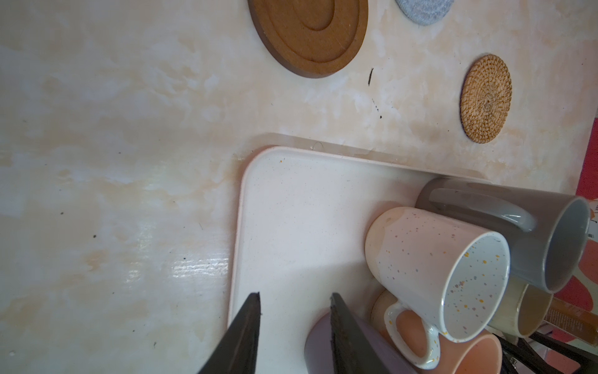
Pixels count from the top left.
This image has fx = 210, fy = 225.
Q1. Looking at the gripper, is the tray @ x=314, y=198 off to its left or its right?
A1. right

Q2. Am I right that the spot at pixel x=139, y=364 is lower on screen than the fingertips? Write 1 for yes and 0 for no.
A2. 1

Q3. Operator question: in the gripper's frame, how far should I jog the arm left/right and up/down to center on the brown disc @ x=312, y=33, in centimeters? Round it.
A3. right: 2 cm and up: 11 cm

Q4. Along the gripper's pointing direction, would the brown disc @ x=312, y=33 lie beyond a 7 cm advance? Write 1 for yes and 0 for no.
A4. 1

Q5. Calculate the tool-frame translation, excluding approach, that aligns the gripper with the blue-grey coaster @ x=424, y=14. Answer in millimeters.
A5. right: 143 mm and up: 138 mm

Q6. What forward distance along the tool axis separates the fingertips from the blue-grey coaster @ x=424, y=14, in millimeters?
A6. about 212 mm

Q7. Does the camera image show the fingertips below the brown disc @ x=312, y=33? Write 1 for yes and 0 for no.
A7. 1

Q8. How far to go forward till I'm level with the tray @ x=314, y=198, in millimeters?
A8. about 118 mm

